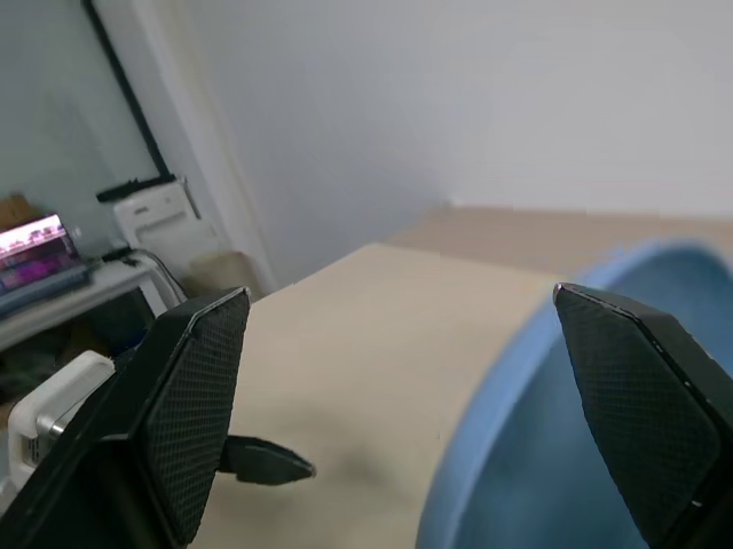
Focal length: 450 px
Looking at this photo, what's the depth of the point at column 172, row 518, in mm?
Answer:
63 mm
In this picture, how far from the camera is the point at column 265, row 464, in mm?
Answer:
258 mm
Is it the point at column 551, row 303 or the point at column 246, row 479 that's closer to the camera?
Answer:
the point at column 551, row 303
